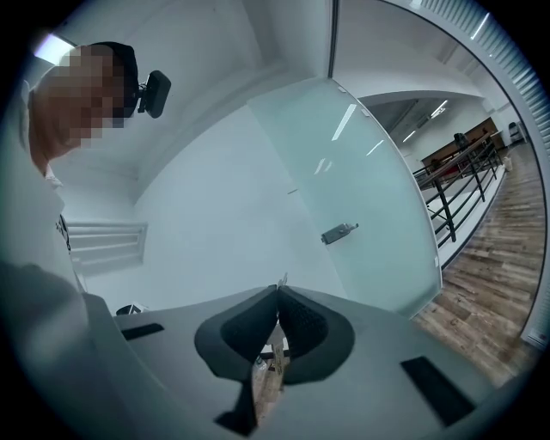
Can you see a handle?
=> yes
